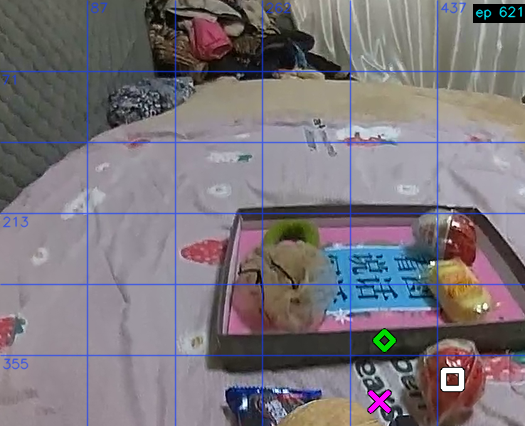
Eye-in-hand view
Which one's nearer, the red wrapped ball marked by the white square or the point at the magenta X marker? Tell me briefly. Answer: That would be the red wrapped ball marked by the white square.
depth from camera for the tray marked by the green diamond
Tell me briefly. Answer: 33.4 centimeters or so.
